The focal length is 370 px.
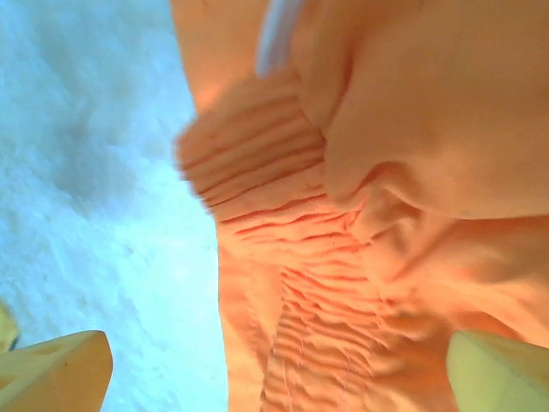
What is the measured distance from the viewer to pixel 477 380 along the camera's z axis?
0.081 meters

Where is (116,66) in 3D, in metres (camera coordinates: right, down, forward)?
(-0.094, -0.083, 0.220)

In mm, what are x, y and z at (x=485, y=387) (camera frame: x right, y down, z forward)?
(46, 39, 78)

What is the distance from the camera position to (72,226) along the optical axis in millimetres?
310

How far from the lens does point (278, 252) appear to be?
0.139 metres

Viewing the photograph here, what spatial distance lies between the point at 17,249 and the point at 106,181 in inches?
8.78

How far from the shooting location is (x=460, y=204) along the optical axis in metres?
0.104

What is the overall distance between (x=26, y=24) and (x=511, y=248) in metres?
0.328

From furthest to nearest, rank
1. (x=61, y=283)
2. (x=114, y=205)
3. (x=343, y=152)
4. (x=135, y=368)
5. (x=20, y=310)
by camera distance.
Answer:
(x=20, y=310) > (x=61, y=283) > (x=135, y=368) > (x=114, y=205) > (x=343, y=152)

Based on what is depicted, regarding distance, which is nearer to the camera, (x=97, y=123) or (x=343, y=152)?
(x=343, y=152)

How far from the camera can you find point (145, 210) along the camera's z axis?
24.2 cm

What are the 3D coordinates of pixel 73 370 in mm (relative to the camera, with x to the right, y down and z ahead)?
(-43, 35, 78)

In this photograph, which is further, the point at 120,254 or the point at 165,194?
the point at 120,254

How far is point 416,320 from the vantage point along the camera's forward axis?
128 millimetres

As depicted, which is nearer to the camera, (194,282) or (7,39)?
(194,282)

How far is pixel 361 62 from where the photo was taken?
0.369 feet

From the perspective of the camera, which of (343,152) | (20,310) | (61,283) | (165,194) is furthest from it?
(20,310)

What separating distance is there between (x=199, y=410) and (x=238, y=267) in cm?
15.4

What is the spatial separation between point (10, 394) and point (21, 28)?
299 mm

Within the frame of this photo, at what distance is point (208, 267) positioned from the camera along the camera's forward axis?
222mm

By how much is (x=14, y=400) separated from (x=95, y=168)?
8.99 inches

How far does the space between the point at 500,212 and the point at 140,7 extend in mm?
197

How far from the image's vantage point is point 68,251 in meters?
0.327
